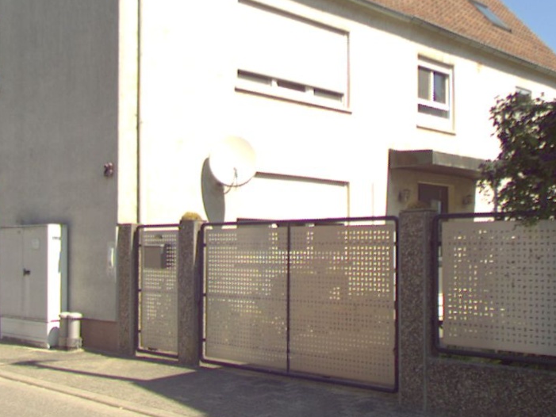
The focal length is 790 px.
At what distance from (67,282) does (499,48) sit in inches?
479

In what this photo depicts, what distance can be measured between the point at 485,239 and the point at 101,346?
231 inches

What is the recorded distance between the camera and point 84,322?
35.8ft

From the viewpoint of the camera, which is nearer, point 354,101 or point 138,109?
point 138,109

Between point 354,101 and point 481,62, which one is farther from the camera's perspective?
point 481,62

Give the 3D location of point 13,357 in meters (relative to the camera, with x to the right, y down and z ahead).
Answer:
(-3.70, 2.02, 10.77)

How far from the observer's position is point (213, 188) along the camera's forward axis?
11843mm

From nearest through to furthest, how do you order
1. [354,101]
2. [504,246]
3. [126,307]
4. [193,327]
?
1. [504,246]
2. [193,327]
3. [126,307]
4. [354,101]

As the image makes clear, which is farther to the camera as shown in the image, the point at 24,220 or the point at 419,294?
the point at 24,220

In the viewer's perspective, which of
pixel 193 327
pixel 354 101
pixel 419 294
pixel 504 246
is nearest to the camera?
pixel 504 246

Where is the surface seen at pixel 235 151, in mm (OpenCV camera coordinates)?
(-644, -813, 11743)

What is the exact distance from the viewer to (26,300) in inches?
448

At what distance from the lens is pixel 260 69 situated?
12.9m

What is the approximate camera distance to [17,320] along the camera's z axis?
11.5m

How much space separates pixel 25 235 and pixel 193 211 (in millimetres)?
2525

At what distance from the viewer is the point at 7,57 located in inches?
504

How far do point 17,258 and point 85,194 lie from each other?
160 centimetres

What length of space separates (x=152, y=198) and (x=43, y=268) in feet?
6.18

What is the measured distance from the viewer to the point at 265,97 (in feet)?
42.2

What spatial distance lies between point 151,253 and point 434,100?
8976 mm

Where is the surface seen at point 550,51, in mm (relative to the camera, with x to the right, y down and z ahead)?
(7971, -4491, 24256)

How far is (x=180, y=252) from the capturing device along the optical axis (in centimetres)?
961

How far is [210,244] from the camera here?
30.7 feet
